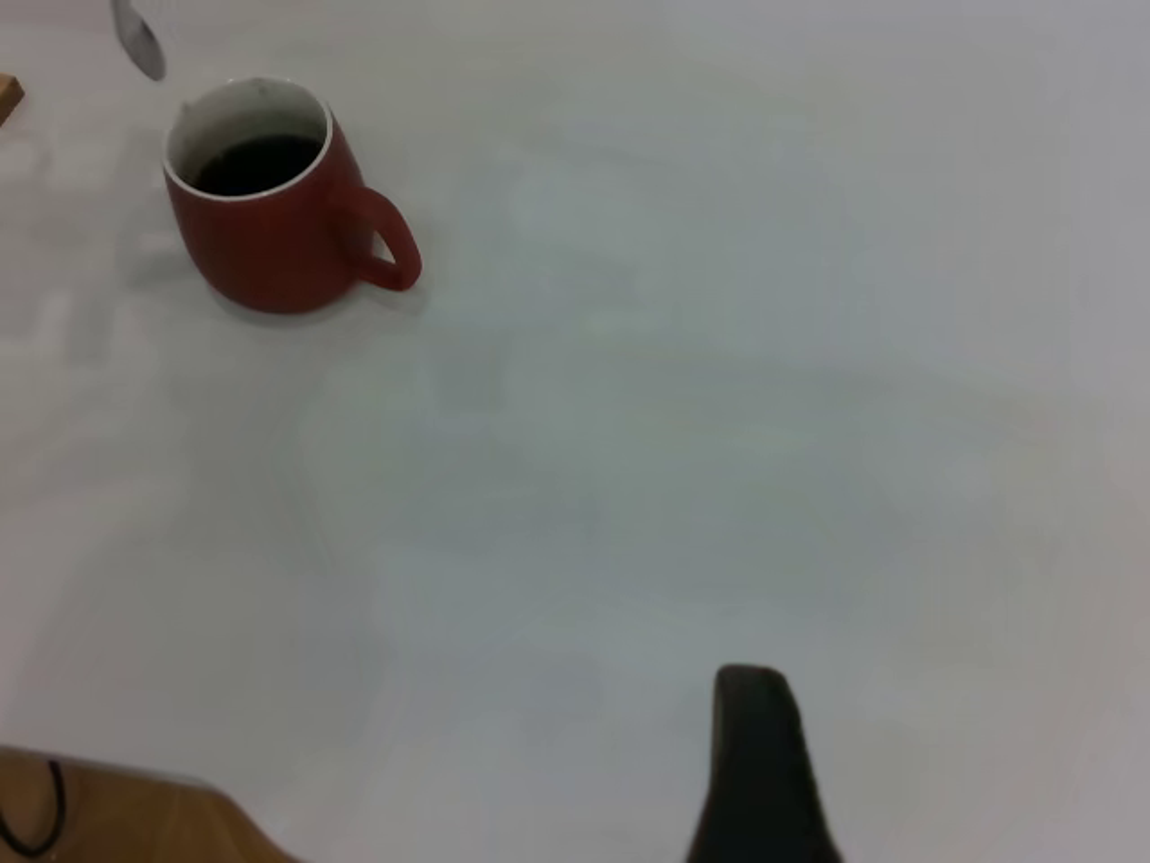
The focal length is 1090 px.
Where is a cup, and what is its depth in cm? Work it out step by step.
Pixel: (270, 225)
Edges: (222, 87), (330, 302)
Size in the image = sqrt((330 - 222)**2 + (302 - 87)**2) = 241 px
Actual size ~ 11.5 cm
Distance from the camera = focal length * actual size / size in the image = 1090 * 11.5 / 241 = 52.0 cm
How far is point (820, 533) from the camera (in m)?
0.517
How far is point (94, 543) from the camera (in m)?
0.510
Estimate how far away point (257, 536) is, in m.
0.513
